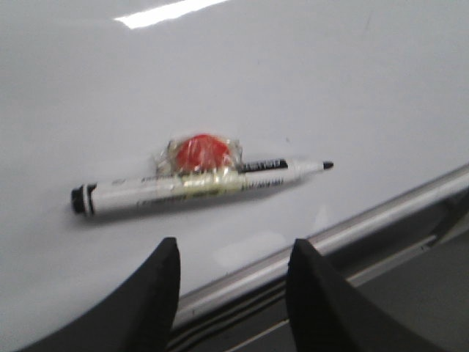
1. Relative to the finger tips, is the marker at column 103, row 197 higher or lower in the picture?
Higher.
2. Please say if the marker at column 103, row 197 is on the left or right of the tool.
Left.
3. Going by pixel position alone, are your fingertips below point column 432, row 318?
No.
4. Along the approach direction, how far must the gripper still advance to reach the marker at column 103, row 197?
~60 millimetres.
